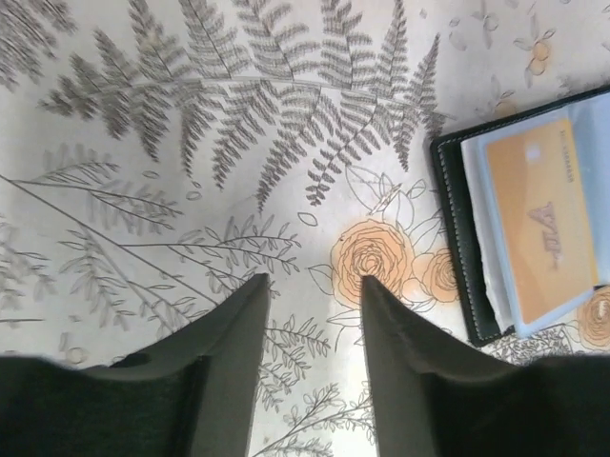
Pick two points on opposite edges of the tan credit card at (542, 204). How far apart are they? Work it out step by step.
Physical size ~ 8.4 cm
Edges: (526, 132), (564, 302)
Size in the image = sqrt((564 - 526)**2 + (302 - 132)**2) = 174 px
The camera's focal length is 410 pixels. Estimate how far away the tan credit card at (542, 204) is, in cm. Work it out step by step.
Depth = focal length * physical size / size in the image = 410 * 8.4 / 174 = 19.8 cm
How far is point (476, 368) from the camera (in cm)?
6.9
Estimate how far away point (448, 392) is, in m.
0.048
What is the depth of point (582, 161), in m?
0.196
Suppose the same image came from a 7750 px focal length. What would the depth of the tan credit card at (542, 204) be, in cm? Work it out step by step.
Depth = focal length * physical size / size in the image = 7750 * 8.4 / 174 = 374.1 cm
